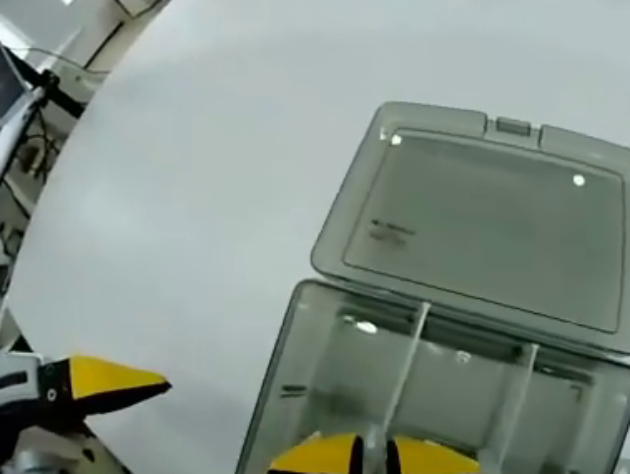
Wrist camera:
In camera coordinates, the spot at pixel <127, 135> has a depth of 40.6 centimetres.
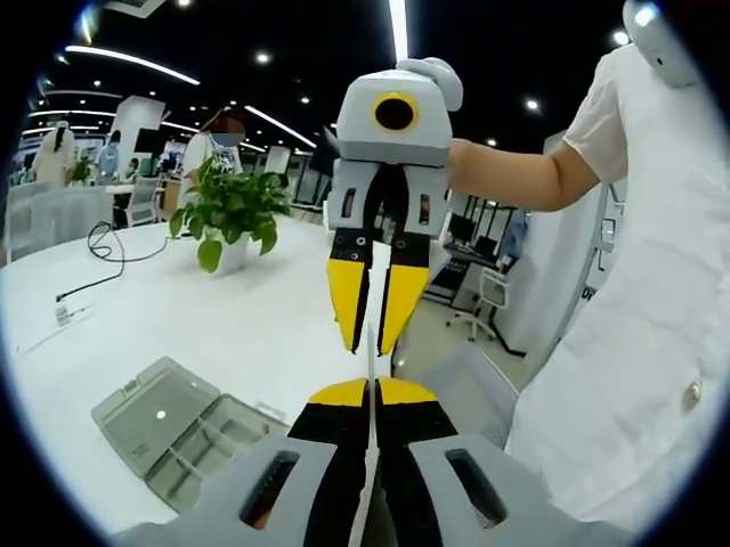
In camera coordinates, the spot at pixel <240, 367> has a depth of 31.7 centimetres.
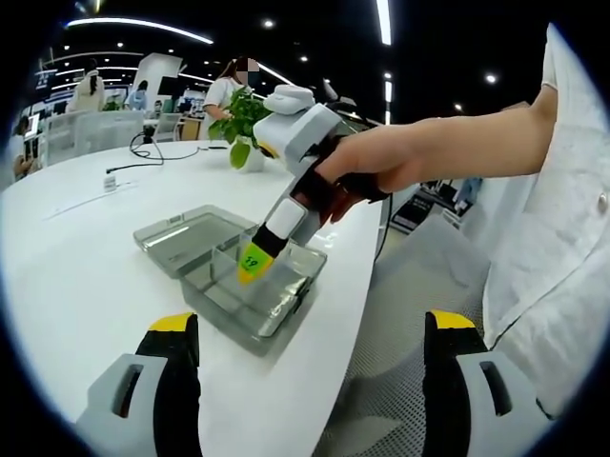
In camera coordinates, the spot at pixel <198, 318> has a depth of 17.6 centimetres.
